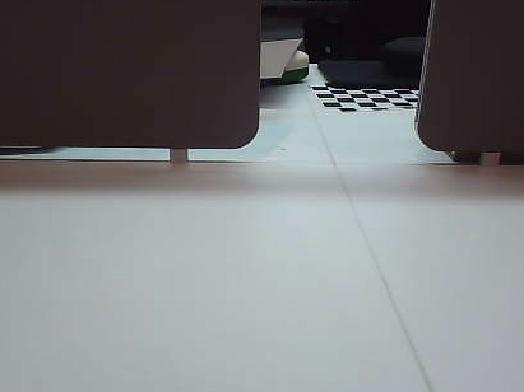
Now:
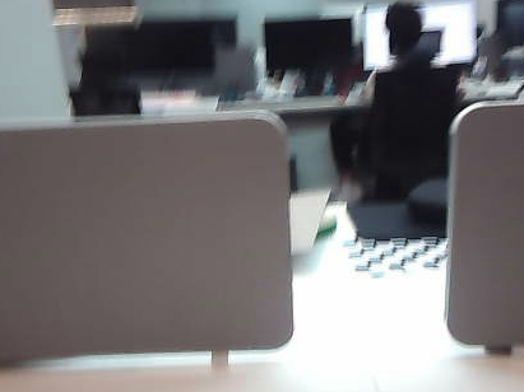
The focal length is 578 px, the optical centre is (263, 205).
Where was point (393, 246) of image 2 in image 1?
[364, 92]
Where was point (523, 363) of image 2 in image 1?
[491, 169]
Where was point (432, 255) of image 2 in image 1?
[404, 97]
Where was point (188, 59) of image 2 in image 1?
out of view
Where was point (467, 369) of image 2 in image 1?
[435, 172]
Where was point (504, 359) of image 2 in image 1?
[473, 166]
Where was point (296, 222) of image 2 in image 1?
[265, 55]
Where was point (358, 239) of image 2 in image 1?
[328, 88]
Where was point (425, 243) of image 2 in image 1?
[397, 90]
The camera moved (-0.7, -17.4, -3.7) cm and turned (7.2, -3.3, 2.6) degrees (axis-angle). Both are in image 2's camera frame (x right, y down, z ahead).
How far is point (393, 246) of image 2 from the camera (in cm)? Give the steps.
Match in image 1: (364, 92)
Lens distortion: small
With the camera's turn undone = (364, 92) rotated by (-7.2, 3.3, -2.6) degrees = (393, 160)
Disparity in y = 160 - 246 = -86 px
Pixels from centre = 160 - 205 = -45 px
Depth = (focal length × move down - pixels from centre × move ahead) / disparity = (578 × (-17.4) - (-45) × (-3.7)) / (-86) = (-10057.2 - 166.5) / (-86) = -10223.7 / (-86) = 118.9 cm
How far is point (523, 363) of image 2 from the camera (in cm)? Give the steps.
Match in image 1: (491, 169)
Lens distortion: small
With the camera's turn undone = (491, 169) rotated by (-7.2, 3.3, -2.6) degrees = (530, 230)
Disparity in y = 230 - 363 = -133 px
Pixels from centre = 230 - 205 = 25 px
Depth = (focal length × move down - pixels from centre × move ahead) / disparity = (578 × (-17.4) - 25 × (-3.7)) / (-133) = (-10057.2 - (-92.5)) / (-133) = -9964.7 / (-133) = 74.9 cm
